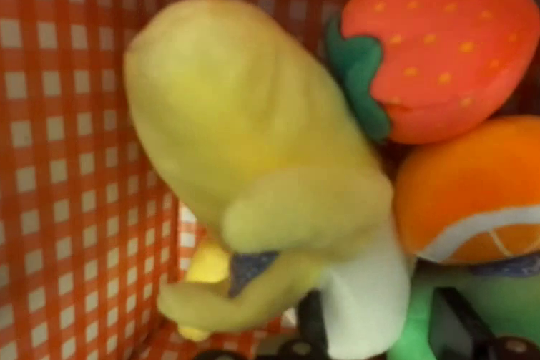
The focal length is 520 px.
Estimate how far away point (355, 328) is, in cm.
15.2
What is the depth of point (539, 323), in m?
0.15
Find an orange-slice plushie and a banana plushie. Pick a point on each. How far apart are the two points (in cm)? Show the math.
Orange-slice plushie: pixel (499, 188), depth ≈ 13.7 cm
Banana plushie: pixel (261, 152), depth ≈ 12.3 cm
Offset across the image ≈ 6.2 cm
Depth offset = 13.7 - 12.3 = 1.4 cm
Distance = √(offset across the image² + depth offset²) = √(6.2² + 1.4²) = 6.4 cm
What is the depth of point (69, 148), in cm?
12.6
